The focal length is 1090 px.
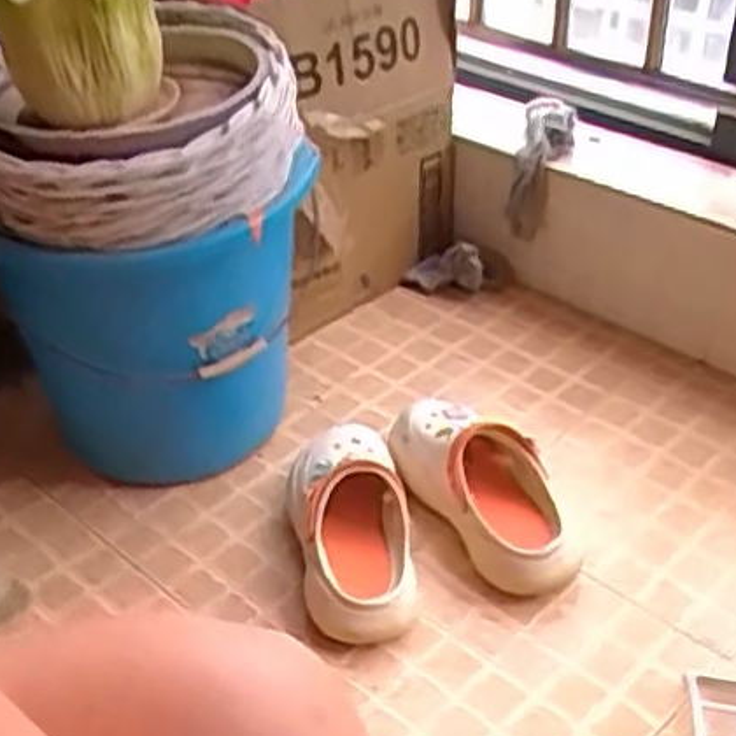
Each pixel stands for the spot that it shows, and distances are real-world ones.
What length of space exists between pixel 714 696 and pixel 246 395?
21.10 inches

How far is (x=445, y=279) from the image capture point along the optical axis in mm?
1425

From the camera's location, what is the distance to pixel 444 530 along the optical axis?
1114 mm

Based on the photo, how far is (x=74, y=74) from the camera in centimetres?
94.3

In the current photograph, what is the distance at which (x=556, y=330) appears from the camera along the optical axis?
1370mm

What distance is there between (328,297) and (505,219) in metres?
0.245

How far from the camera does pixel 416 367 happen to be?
1366 mm

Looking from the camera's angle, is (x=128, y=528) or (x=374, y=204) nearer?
(x=128, y=528)

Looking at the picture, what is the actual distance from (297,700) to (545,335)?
3.420 ft

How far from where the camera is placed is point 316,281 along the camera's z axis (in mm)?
1330

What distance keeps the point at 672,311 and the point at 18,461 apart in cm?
78.6

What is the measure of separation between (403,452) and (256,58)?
1.394ft

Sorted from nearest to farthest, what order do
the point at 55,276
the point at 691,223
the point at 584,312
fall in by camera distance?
the point at 55,276 < the point at 691,223 < the point at 584,312

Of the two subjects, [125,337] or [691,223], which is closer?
[125,337]

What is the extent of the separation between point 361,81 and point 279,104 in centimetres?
24.9

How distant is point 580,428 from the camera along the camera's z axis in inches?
49.74

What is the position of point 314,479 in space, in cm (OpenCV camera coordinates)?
(-5.4, 11.2, 109.5)

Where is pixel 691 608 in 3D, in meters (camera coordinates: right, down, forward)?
(0.313, 0.233, 1.052)

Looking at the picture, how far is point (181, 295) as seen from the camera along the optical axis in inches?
39.67

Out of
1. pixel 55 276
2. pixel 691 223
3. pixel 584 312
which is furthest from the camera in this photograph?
pixel 584 312

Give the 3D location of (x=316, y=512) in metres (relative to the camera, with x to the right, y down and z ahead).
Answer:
(-0.052, 0.145, 1.083)

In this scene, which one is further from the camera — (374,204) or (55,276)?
(374,204)

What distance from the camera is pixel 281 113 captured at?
102.5 centimetres
